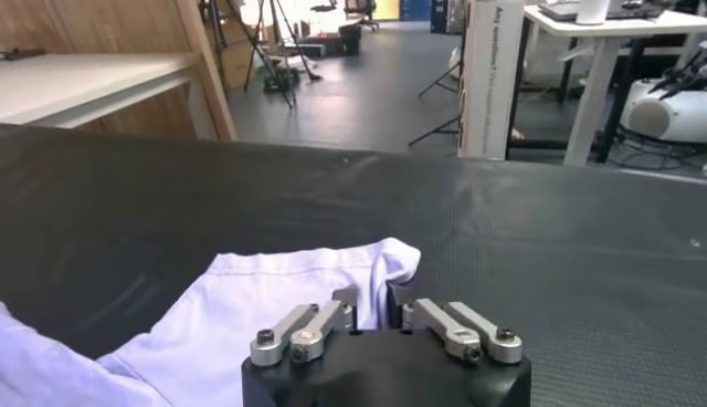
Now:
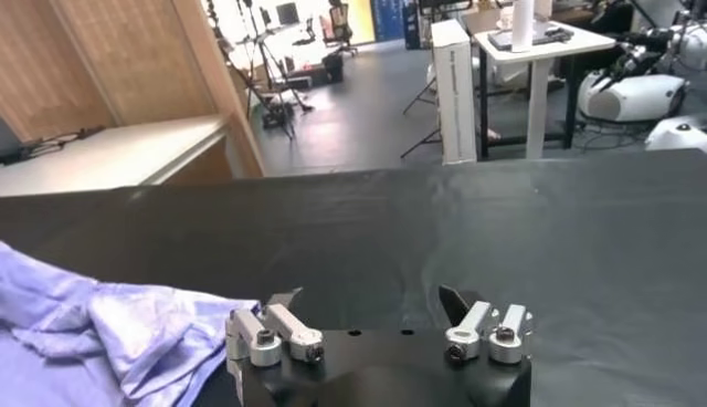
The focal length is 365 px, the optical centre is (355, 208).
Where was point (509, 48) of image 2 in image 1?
[574, 18]
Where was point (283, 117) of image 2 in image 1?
[286, 83]
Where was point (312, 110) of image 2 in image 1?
[319, 80]
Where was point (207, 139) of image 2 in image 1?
[158, 81]
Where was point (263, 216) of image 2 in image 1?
[144, 203]
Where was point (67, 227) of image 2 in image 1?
out of view
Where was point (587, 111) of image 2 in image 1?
[626, 123]
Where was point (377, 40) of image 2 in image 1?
[401, 18]
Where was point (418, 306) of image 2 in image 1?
out of view
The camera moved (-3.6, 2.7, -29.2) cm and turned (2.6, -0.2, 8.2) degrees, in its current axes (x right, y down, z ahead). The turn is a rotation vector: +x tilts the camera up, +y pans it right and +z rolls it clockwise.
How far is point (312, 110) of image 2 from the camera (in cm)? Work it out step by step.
Same point in image 1: (319, 80)
Lens distortion: small
Corrected for the turn = (319, 80) rotated by (-2.6, 0.2, -8.2) degrees = (304, 105)
Parallax in x = 304 − 312 = -8 px, too small to triangulate
Depth ≈ 416.7 cm
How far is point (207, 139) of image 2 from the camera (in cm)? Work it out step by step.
Same point in image 1: (158, 81)
Lens distortion: small
Corrected for the turn = (158, 81) rotated by (-2.6, 0.2, -8.2) degrees = (147, 128)
Parallax in x = 147 − 207 = -60 px
Pixels from centre = 147 − 355 = -208 px
Depth = (focal length × move right − pixels from centre × move ahead) ÷ parallax = (365 × (-3.6) − (-208) × (-29.2)) ÷ (-60) = (-1314 − 6073.6) ÷ (-60) = -7387.6 ÷ (-60) = 123.1 cm
